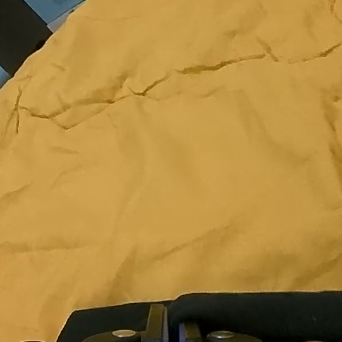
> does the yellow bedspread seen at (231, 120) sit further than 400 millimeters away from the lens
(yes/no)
No.
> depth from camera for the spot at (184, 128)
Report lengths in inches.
About 12 inches.
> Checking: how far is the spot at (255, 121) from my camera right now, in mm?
About 260 millimeters.
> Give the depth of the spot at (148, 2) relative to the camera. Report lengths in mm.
About 482 millimeters.
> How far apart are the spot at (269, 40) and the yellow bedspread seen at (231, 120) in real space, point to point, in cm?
About 9 centimeters.
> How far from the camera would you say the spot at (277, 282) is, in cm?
About 18 centimeters.
